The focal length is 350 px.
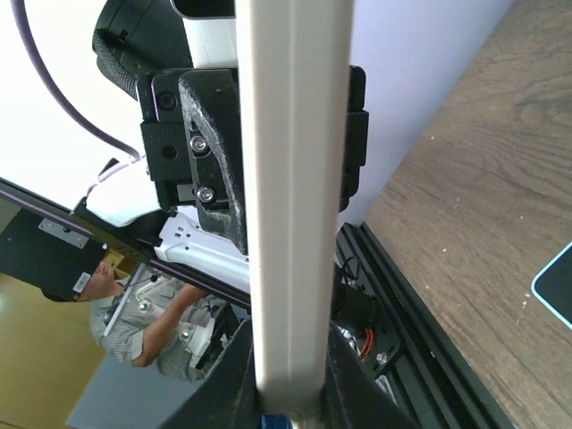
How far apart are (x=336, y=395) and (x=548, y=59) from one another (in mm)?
579

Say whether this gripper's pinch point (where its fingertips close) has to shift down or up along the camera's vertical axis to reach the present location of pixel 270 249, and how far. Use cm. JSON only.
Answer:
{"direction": "up", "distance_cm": 2.8}

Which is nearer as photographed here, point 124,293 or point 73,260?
point 73,260

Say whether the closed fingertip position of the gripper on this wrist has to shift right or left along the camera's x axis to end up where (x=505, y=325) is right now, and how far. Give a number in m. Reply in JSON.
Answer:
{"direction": "right", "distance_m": 0.216}

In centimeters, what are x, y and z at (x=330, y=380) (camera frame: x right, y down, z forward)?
(0.9, 3.4, 7.1)

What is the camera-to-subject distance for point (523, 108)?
462 mm

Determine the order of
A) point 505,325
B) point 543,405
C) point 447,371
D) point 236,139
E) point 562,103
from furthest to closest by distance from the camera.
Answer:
point 562,103 → point 447,371 → point 505,325 → point 543,405 → point 236,139

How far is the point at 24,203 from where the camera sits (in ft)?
2.427

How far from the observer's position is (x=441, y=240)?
19.10 inches

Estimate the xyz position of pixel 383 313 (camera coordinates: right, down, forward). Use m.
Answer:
(0.144, 0.143, 0.504)

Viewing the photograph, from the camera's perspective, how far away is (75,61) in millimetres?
650

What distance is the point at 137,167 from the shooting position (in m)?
0.354

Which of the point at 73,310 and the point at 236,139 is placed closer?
the point at 236,139

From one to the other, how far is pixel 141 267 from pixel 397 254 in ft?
2.472

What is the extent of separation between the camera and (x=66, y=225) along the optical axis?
0.764m

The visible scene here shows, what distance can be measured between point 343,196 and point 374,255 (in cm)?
47.5

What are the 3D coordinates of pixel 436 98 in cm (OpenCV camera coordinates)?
(32.2, -24.4, 73.1)

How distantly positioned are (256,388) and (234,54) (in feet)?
0.421

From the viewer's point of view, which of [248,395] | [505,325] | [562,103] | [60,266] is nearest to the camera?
[248,395]

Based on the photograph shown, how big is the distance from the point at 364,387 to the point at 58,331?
3.972m

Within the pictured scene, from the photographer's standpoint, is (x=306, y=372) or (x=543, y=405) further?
(x=543, y=405)

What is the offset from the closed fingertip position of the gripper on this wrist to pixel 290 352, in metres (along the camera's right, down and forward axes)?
(0.000, -0.007, -0.026)

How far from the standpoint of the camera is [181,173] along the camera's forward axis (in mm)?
160

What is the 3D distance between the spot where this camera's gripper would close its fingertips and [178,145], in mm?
100

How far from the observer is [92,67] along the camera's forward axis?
0.654m

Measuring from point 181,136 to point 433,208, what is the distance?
0.474 meters

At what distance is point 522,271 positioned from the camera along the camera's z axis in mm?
351
